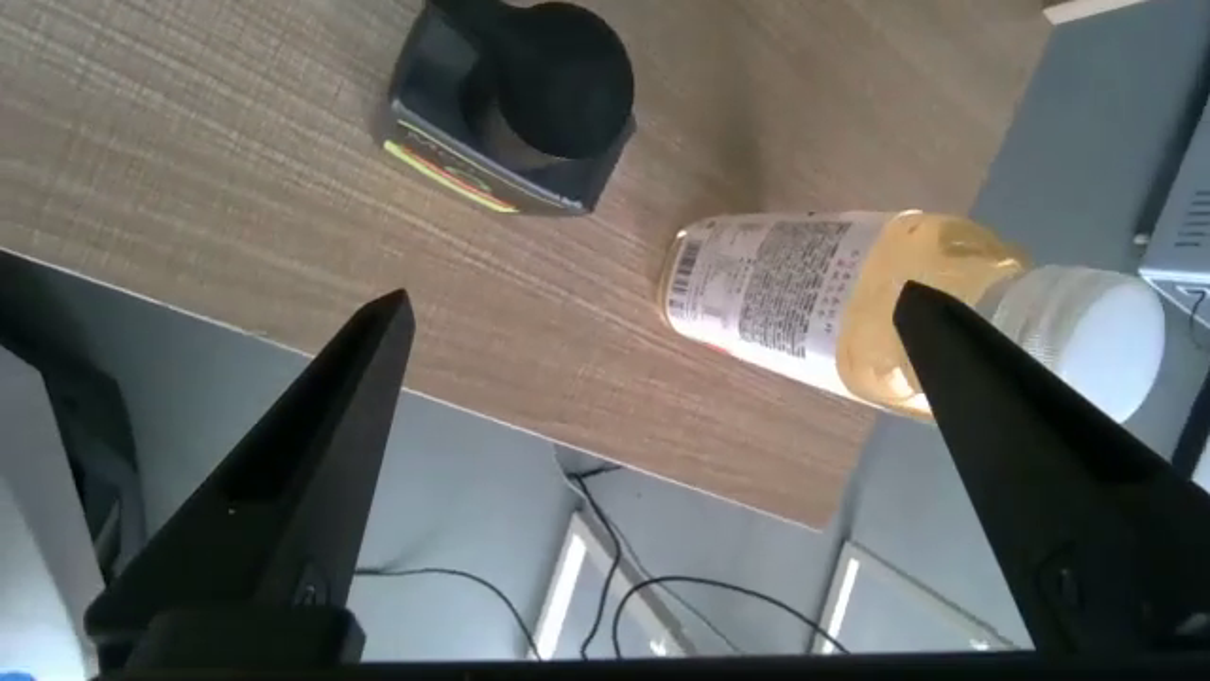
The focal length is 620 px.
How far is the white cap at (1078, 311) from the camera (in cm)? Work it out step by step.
Physical span ≈ 3.8 cm
Opposite edges: (1030, 273), (1156, 373)
Span in the image = √((1156 - 1030)² + (373 - 273)²) = 161 px
Distance = focal length · physical span / span in the image = 620 · 3.8 / 161 = 14.6 cm
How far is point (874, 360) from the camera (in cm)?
18.5
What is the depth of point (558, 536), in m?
1.16
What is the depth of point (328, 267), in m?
0.24
